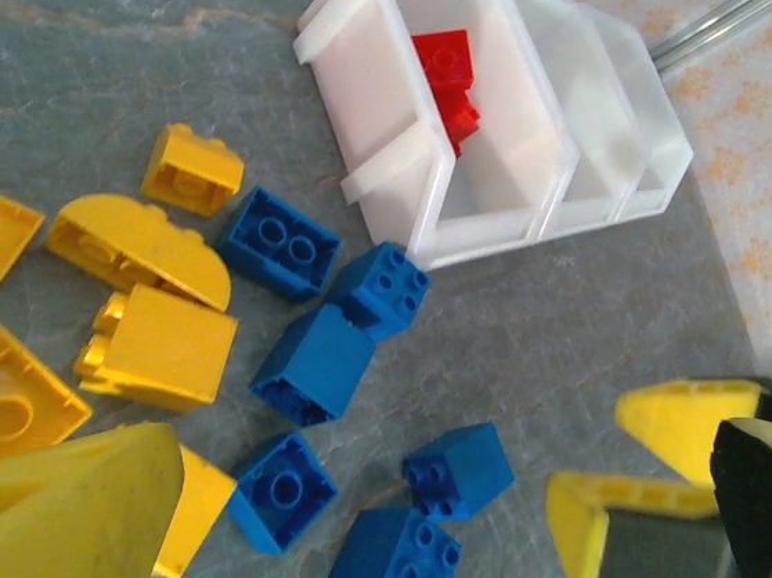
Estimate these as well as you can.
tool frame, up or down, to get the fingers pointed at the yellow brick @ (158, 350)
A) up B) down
B
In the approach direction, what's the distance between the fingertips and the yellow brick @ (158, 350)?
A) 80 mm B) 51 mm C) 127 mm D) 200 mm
A
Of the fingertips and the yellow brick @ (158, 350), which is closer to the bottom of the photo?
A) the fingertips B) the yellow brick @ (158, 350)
A
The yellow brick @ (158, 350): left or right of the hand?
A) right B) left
B
